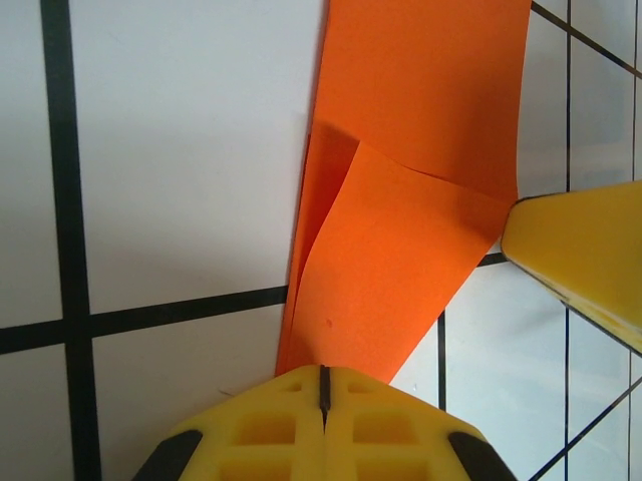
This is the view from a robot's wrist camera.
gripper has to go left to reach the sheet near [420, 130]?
No.
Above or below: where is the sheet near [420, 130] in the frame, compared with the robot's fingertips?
Above.
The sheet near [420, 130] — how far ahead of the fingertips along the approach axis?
2.0 in.
